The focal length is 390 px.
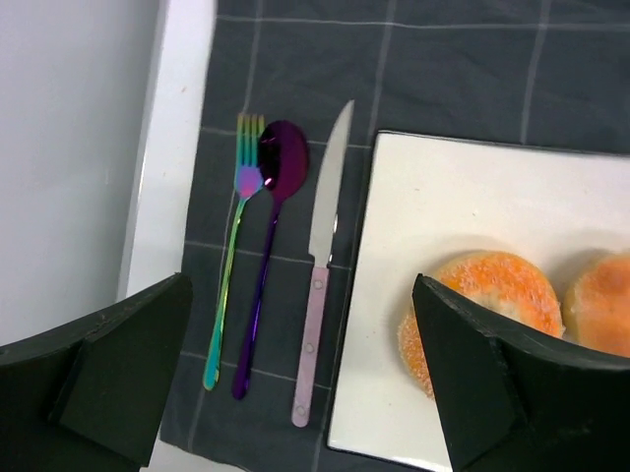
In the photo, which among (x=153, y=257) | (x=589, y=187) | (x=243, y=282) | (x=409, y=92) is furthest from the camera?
(x=153, y=257)

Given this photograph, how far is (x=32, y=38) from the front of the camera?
0.993 ft

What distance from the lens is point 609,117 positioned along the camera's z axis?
0.23 meters

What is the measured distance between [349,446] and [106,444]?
0.20 meters

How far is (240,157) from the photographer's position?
292mm

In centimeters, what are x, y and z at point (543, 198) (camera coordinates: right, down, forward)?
(14.0, -2.4, 23.7)

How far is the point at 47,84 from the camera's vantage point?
0.32 metres

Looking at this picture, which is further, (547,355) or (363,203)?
(363,203)

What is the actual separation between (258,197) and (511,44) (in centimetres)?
20.0

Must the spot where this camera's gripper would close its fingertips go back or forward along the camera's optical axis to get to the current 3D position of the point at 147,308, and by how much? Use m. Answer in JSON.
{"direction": "back", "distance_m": 0.041}

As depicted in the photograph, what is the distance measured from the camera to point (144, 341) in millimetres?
106

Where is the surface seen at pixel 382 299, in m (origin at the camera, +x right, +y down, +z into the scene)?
(0.043, 0.042, 0.259)

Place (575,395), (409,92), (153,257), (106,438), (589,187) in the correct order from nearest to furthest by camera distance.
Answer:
(575,395), (106,438), (589,187), (409,92), (153,257)

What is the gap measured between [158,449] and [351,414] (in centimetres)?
17.1

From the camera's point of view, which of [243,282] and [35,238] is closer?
[243,282]

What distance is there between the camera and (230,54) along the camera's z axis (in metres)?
0.30

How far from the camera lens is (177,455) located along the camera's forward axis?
30.7 cm

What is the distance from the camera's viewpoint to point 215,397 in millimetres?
299

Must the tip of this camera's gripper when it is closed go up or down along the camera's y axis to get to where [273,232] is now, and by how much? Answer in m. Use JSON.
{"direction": "up", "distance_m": 0.021}

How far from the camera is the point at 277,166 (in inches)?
10.78

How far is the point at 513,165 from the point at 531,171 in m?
0.01

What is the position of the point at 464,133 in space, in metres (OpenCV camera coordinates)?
(0.096, -0.068, 0.253)

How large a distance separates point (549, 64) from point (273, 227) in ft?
0.70

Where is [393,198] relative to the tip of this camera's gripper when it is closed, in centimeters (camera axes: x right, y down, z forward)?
(5.6, -4.4, 10.6)

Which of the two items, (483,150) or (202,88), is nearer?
(483,150)

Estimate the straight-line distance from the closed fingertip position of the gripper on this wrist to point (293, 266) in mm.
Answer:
136
